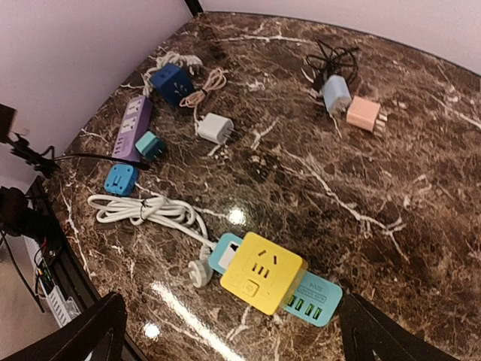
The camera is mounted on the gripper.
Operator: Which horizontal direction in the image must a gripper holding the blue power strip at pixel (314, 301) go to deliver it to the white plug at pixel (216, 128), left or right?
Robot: left
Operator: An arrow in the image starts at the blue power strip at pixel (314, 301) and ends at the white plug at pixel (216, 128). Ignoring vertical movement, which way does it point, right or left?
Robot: left
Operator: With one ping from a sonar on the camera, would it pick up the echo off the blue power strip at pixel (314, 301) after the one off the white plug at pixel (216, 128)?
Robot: no
